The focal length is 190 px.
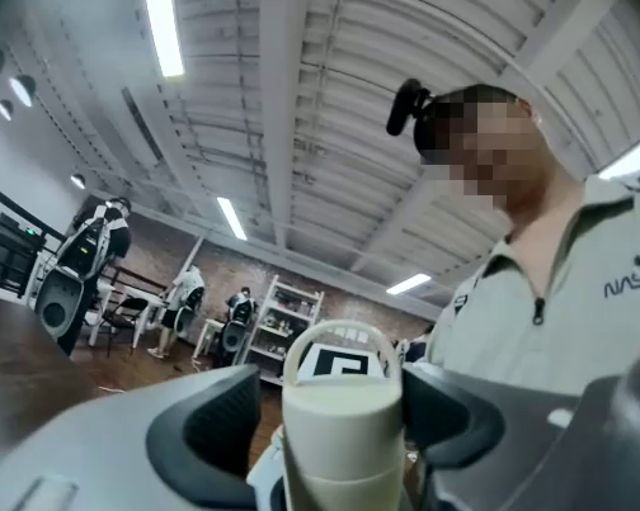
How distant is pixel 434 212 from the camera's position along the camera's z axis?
219.7 centimetres

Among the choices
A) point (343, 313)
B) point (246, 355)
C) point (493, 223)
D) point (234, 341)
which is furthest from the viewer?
point (343, 313)

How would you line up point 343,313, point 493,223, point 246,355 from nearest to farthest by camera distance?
point 493,223 → point 246,355 → point 343,313

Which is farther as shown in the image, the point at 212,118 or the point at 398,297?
the point at 398,297

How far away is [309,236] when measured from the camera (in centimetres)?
375.3

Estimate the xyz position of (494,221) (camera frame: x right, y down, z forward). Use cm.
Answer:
(214.4, -48.0, 186.8)

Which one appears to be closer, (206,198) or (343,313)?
(206,198)

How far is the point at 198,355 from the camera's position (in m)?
2.86

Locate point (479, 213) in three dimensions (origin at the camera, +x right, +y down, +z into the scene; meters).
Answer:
(1.904, -0.551, 1.897)

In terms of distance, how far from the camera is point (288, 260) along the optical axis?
13.928ft

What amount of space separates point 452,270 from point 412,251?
36.97 inches

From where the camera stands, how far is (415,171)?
6.009 ft

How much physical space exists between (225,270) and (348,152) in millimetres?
3375

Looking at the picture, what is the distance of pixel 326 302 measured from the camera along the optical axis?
4043 mm

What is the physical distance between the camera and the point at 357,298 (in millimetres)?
4198

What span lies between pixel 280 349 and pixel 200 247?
286.3 centimetres

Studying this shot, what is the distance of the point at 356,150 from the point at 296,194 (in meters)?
1.20

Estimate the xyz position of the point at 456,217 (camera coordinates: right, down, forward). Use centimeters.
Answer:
(171.7, -51.8, 211.3)

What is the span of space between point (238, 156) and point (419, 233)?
2.79 metres

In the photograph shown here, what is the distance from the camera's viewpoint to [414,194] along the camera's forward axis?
1887 mm

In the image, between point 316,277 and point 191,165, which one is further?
point 316,277

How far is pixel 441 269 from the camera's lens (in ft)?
10.59

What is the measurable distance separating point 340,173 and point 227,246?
309.6 cm
